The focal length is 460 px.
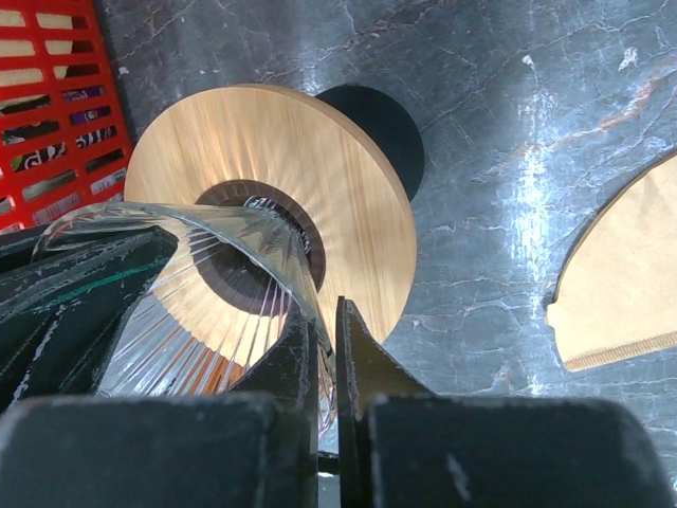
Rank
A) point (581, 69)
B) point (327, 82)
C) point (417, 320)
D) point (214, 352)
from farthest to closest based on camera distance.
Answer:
point (417, 320), point (327, 82), point (581, 69), point (214, 352)

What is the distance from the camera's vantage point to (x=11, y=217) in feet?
0.784

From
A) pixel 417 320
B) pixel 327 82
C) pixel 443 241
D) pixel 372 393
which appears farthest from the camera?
pixel 417 320

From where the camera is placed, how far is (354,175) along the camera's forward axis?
151mm

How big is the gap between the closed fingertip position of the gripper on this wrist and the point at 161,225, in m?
0.061

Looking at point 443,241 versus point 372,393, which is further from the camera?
point 443,241

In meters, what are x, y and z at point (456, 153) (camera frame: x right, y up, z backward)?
(0.071, 0.060, -0.276)

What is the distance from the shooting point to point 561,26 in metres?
0.233

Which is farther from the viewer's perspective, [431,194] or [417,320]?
[417,320]

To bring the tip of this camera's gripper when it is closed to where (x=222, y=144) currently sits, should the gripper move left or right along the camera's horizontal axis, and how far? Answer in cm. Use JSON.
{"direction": "left", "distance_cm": 3.8}

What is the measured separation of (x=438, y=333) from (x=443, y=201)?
10.3 centimetres

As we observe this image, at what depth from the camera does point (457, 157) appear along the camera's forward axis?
27.7cm

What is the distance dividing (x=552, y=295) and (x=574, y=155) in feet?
0.304

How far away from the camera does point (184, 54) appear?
30.1 cm

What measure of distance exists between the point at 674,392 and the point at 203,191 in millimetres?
324

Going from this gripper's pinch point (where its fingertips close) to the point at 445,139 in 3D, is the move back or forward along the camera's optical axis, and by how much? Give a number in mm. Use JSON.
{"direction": "forward", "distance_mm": 125}

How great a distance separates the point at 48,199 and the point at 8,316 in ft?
0.582

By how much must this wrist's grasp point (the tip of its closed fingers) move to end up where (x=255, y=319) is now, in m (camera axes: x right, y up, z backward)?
(-0.033, -0.010, -0.044)

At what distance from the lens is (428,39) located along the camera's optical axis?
254 mm

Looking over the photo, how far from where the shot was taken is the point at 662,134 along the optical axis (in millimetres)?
240

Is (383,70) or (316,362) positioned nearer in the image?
(316,362)

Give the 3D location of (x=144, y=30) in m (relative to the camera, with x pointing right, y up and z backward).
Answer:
(-0.130, 0.149, -0.302)

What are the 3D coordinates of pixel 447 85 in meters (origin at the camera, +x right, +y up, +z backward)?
(0.063, 0.097, -0.261)

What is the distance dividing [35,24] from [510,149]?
0.278 m

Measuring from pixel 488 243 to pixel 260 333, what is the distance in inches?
6.68

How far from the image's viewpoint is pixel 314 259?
0.168 m

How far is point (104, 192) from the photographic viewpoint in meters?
0.304
